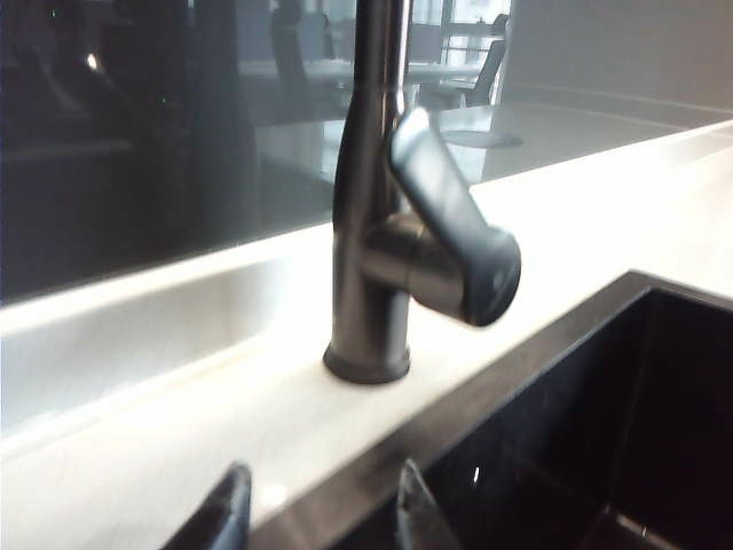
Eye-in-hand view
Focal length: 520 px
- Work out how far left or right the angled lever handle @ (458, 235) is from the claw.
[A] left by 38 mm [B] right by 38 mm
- B
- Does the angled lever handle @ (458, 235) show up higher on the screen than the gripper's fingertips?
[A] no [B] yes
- B
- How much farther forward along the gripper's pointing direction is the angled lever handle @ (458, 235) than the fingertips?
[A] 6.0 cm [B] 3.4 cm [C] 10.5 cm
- C
